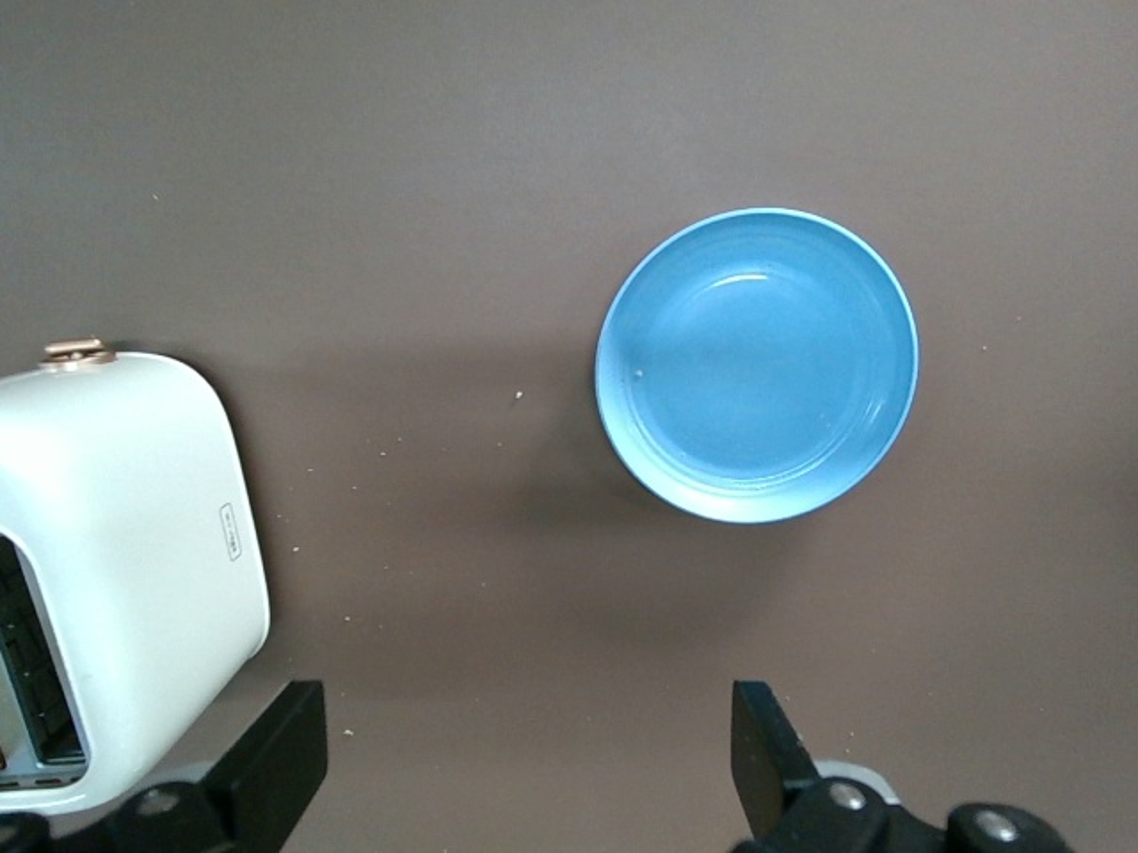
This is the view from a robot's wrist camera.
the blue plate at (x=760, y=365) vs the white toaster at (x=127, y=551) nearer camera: The white toaster.
